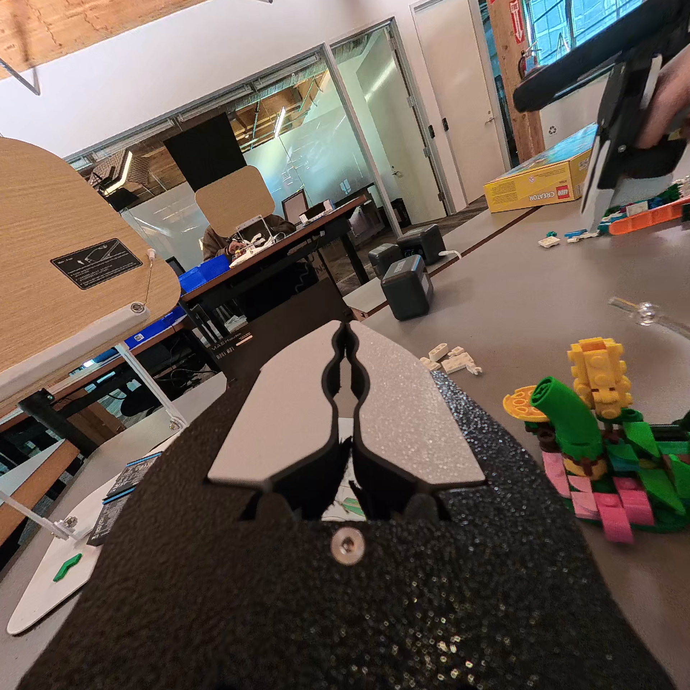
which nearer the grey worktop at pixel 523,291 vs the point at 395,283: the grey worktop at pixel 523,291
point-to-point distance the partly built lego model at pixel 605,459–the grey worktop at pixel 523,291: 8.7 in
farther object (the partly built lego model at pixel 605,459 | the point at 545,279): the point at 545,279
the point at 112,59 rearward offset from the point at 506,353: 97.6 in
